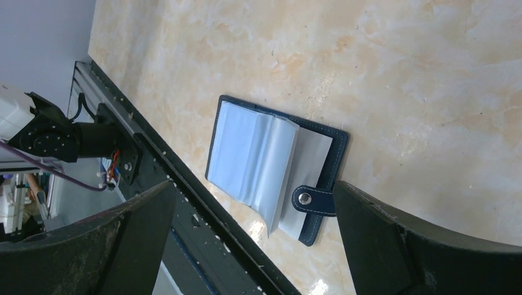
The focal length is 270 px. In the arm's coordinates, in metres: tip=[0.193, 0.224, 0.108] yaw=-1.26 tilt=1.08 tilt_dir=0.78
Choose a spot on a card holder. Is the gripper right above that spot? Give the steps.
Card holder: at (317, 209)
Going straight down, the gripper lands at: (326, 177)
Error right in the picture ≈ 0.001 m
Error up in the picture ≈ -0.023 m
Picture right, in the arm's axes = (cos(yaw), sin(yaw)) = (cos(-1.26), sin(-1.26)) = (0.306, -0.952)
Picture up, in the arm's axes = (-sin(yaw), cos(yaw)) = (0.952, 0.306)
Move = error right × picture right + error up × picture up = 0.001 × (0.306, -0.952) + (-0.023) × (0.952, 0.306) = (-0.022, -0.008) m
Goal = tip + move = (0.193, 0.224) + (-0.022, -0.008) = (0.171, 0.216) m
Distance to move = √((-0.022)² + (-0.008)²) = 0.023 m
Lined up (within 0.02 m)? 0.023 ≥ 0.02, so no
